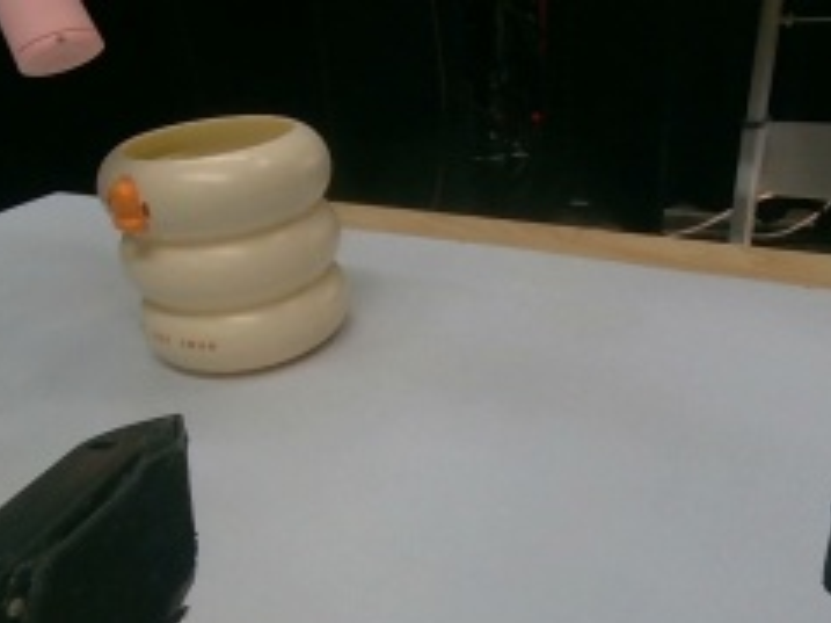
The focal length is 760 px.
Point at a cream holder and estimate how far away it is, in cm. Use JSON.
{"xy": [210, 186], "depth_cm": 30.2}
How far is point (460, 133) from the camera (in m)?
1.623
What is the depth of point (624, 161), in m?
1.802
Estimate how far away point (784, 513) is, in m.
0.247
